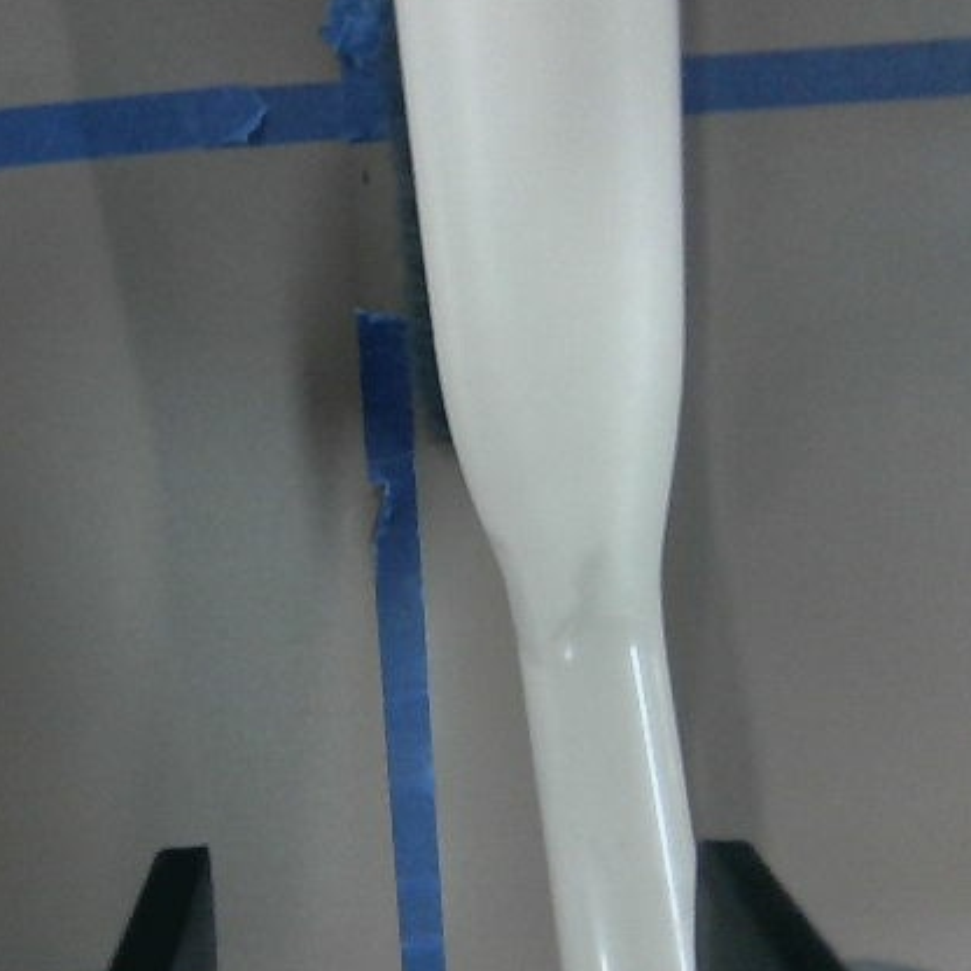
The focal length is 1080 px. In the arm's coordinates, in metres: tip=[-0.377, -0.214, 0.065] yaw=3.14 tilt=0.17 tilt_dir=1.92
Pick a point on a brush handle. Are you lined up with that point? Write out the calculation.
Brush handle: at (538, 50)
Spot straight below the gripper: (404, 686)
Error right in the picture: about 0.017 m
Error up in the picture: about 0.119 m
Picture right, in the arm's axes = (cos(yaw), sin(yaw)) = (cos(3.14), sin(3.14)) = (-1.000, 0.002)
Picture up, in the arm's axes = (-sin(yaw), cos(yaw)) = (-0.002, -1.000)
Move = error right * picture right + error up * picture up = 0.017 * (-1.000, 0.002) + 0.119 * (-0.002, -1.000) = (-0.017, -0.119) m
Goal = tip + move = (-0.377, -0.214) + (-0.017, -0.119) = (-0.394, -0.333) m
Distance to move = sqrt((-0.017)^2 + (-0.119)^2) = 0.120 m
Lined up (within 0.02 m)? 0.120 >= 0.02, so no
